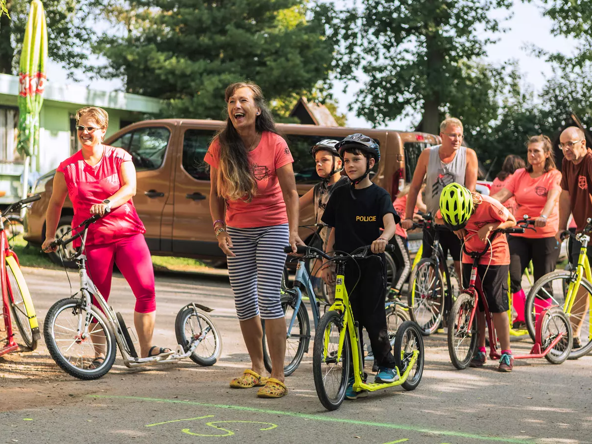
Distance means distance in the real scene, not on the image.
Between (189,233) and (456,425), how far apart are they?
1469 cm

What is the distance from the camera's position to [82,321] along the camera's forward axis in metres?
12.5

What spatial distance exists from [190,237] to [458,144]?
28.5 ft

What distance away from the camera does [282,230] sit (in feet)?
39.8

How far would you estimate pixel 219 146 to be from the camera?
12.1 meters

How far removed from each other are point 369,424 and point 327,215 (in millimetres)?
2048

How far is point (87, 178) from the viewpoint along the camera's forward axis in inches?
516

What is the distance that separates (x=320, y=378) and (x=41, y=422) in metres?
1.74

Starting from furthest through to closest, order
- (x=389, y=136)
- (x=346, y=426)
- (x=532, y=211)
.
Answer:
(x=389, y=136)
(x=532, y=211)
(x=346, y=426)

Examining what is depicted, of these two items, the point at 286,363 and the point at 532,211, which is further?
the point at 532,211

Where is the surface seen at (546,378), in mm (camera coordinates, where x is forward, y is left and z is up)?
(14077, -2000, -1247)

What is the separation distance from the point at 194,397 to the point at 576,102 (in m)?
58.2

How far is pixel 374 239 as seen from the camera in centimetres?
1183

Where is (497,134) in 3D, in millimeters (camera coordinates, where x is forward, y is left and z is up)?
(78403, -8944, 3874)

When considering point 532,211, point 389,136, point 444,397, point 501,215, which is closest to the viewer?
point 444,397

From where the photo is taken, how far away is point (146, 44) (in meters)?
55.7

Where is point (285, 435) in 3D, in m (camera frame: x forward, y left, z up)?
(9.80, 0.06, -1.19)

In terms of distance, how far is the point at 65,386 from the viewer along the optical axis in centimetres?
1225

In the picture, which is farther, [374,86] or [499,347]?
[374,86]

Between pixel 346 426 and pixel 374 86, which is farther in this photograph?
pixel 374 86

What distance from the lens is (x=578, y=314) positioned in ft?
54.0

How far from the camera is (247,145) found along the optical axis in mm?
12241

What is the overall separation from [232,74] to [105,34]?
7.20 meters
